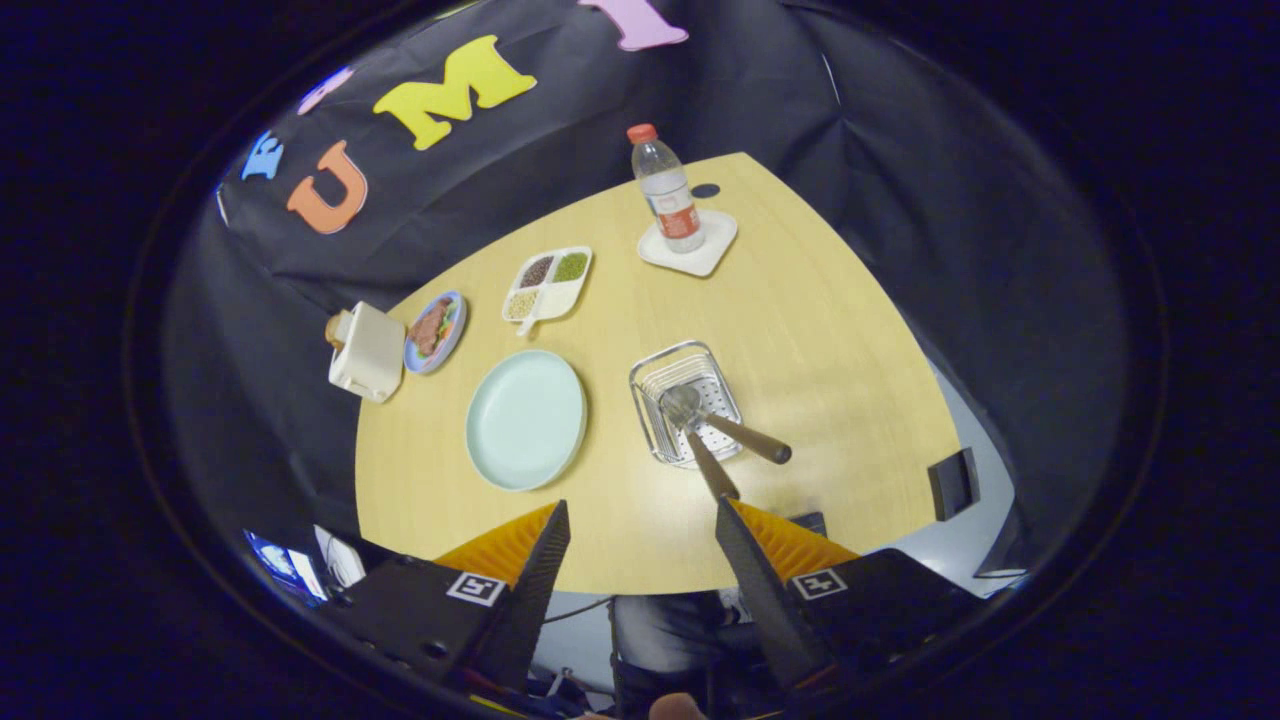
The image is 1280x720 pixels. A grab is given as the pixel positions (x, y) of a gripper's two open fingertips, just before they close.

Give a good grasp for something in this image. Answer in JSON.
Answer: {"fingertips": [[742, 456], [772, 428]]}

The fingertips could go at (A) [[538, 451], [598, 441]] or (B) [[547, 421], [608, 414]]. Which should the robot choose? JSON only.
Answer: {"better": "B", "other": "off_balance"}

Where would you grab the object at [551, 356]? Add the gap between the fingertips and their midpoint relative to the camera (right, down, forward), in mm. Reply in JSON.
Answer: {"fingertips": [[544, 417], [607, 413]], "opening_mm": 90, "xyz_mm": [-90, 67, 379]}

